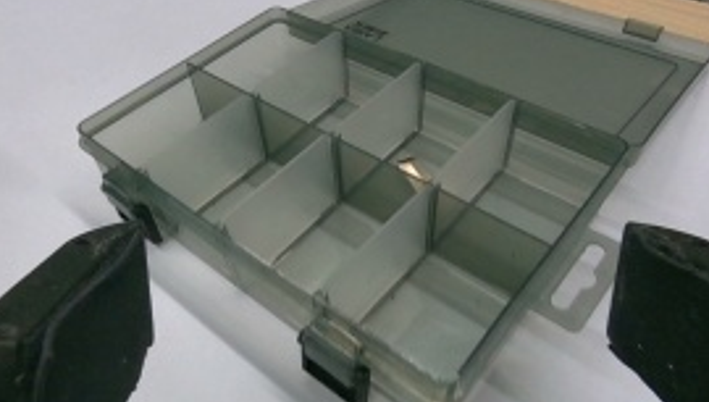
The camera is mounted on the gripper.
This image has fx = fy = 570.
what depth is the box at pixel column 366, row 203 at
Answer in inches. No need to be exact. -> approximately 10 inches
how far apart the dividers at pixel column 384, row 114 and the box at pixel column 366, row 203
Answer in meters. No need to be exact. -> approximately 0.04 meters
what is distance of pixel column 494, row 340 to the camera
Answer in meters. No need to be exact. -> approximately 0.17 meters
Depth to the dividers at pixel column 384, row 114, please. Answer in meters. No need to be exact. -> approximately 0.26 meters
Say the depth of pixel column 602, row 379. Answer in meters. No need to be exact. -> approximately 0.20 meters
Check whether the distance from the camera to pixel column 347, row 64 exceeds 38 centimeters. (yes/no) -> no
